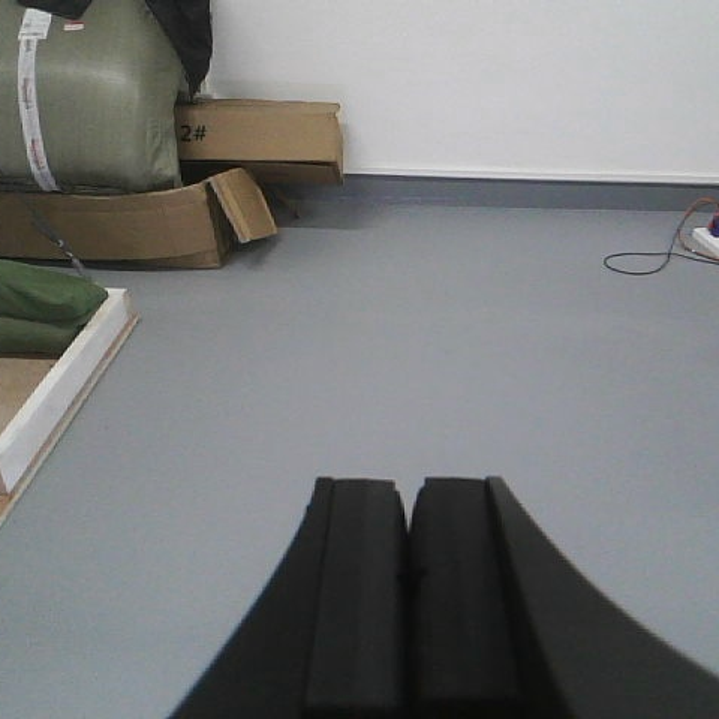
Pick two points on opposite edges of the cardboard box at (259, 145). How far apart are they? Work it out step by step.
Actual span ~ 25.3 cm
Edge pixels: (259, 101), (259, 181)
Span in pixels = 181 - 101 = 80 px
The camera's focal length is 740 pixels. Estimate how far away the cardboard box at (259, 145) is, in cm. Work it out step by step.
Distance = focal length * actual span / span in pixels = 740 * 25.3 / 80 = 234.0 cm
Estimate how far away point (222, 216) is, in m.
2.213
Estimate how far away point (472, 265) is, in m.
2.249
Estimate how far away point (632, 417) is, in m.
1.624
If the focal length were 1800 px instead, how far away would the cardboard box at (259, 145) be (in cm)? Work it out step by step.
Distance = focal length * actual span / span in pixels = 1800 * 25.3 / 80 = 569.2 cm
